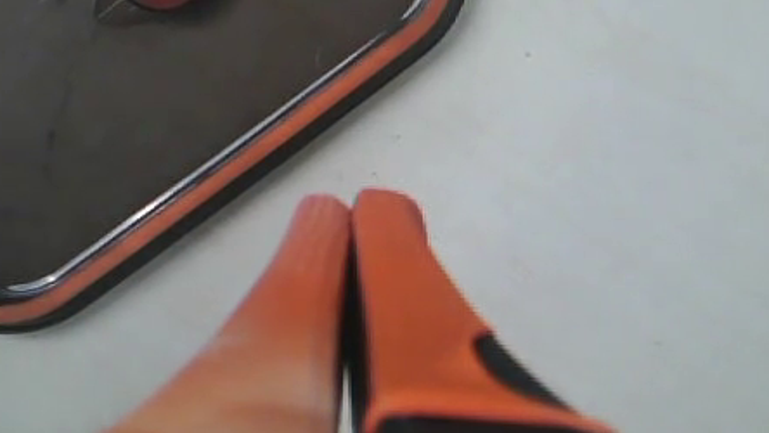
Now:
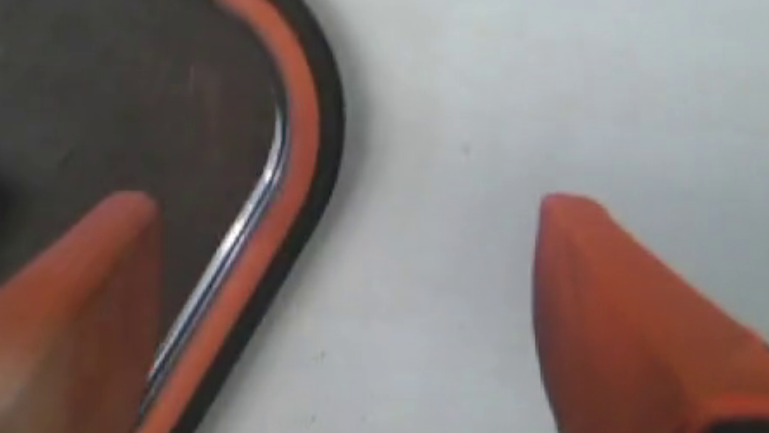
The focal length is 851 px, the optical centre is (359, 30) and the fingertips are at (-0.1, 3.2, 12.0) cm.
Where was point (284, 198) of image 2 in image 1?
[411, 29]
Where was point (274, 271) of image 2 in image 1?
[387, 71]
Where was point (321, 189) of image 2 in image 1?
[434, 35]
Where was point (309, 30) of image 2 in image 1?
out of view
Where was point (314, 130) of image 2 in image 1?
out of view
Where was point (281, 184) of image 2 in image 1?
[413, 21]
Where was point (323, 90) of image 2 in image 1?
out of view
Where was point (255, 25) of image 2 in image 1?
out of view
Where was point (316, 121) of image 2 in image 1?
out of view
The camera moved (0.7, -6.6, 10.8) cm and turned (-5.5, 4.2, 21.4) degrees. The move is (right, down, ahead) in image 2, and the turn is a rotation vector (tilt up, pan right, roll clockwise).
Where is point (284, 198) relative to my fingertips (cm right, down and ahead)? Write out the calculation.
Match in image 1: (411, 29)
Lens distortion: small
Corrected for the turn = (411, 29) rotated by (5.5, -4.2, -21.4) degrees = (331, -58)
Disparity in y = -58 - 198 = -256 px
Pixels from centre = -58 - 30 = -88 px
Depth = (focal length * move down - pixels from centre * move ahead) / disparity = (851 * (-6.6) - (-88) * 10.8) / (-256) = (-5616.6 - (-950.4)) / (-256) = -4666.2 / (-256) = 18.2 cm
Right of the camera = (x - centre x) * depth / focal length = (284 - 359) * 18.2 / 851 = -1.6 cm
Down from the camera = (y - centre y) * depth / focal length = (198 - 30) * 18.2 / 851 = 3.6 cm
From the fingertips = (right, down, depth) - fingertips = (-1.6, 3.6, 18.2) - (-0.1, 3.2, 12.0) = (-1.5, 0.4, 6.2) cm
Would closing now pinch that exact spot? no
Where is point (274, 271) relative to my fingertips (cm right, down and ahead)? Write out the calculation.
Match in image 1: (387, 71)
Lens distortion: small
Corrected for the turn = (387, 71) rotated by (5.5, -4.2, -21.4) degrees = (324, -10)
Disparity in y = -10 - 271 = -281 px
Pixels from centre = -10 - 30 = -40 px
Depth = (focal length * move down - pixels from centre * move ahead) / disparity = (851 * (-6.6) - (-40) * 10.8) / (-281) = (-5616.6 - (-432)) / (-281) = -5184.6 / (-281) = 18.5 cm
Right of the camera = (x - centre x) * depth / focal length = (274 - 359) * 18.5 / 851 = -1.8 cm
Down from the camera = (y - centre y) * depth / focal length = (271 - 30) * 18.5 / 851 = 5.2 cm
From the fingertips = (right, down, depth) - fingertips = (-1.8, 5.2, 18.5) - (-0.1, 3.2, 12.0) = (-1.7, 2.0, 6.5) cm
Would closing now pinch that exact spot? no
